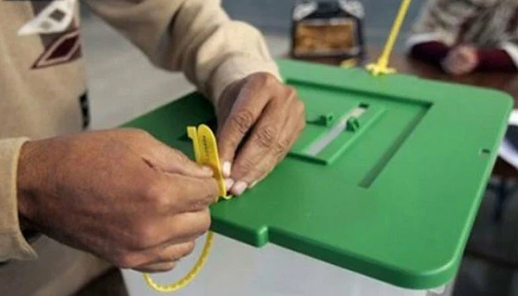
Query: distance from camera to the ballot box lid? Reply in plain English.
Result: The ballot box lid has a depth from the camera of 97.8 cm.
